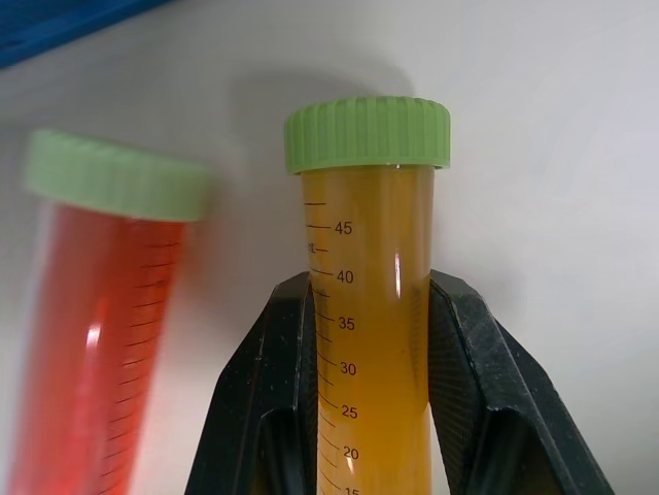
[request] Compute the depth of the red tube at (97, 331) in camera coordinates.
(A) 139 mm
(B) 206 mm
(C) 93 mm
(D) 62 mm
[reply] (C) 93 mm
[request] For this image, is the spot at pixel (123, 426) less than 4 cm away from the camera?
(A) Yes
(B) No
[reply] (B) No
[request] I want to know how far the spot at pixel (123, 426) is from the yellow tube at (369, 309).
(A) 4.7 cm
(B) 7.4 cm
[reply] (B) 7.4 cm
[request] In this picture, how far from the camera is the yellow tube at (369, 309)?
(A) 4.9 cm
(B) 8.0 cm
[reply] (B) 8.0 cm
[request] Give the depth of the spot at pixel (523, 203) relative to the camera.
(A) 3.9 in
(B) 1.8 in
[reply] (A) 3.9 in
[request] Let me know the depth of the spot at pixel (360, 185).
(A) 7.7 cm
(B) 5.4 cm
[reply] (A) 7.7 cm
